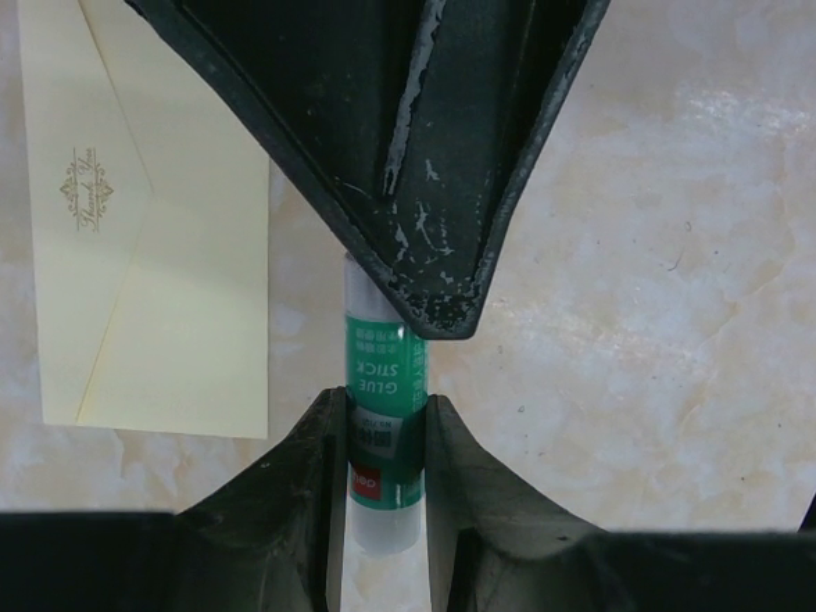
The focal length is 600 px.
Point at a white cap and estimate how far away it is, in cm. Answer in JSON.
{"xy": [385, 528], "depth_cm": 14.4}
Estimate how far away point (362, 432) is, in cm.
13.6
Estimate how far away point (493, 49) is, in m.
0.092
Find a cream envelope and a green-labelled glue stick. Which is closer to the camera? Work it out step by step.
Cream envelope: at (147, 163), depth ≈ 26.1 cm
Green-labelled glue stick: at (385, 347), depth ≈ 12.7 cm
Depths: 12.7 < 26.1
Answer: green-labelled glue stick
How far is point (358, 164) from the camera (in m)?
0.097
